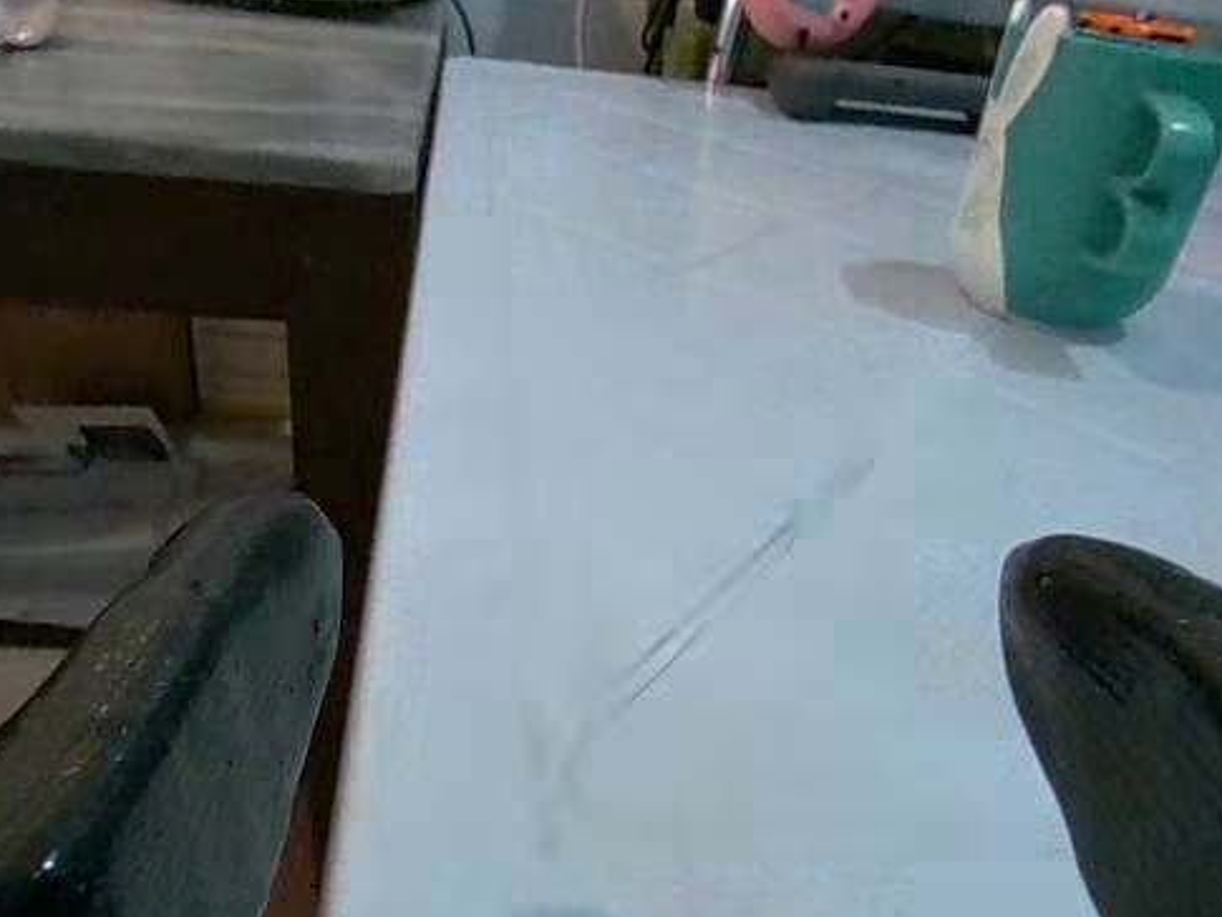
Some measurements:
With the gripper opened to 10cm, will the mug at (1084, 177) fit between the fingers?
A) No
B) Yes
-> B
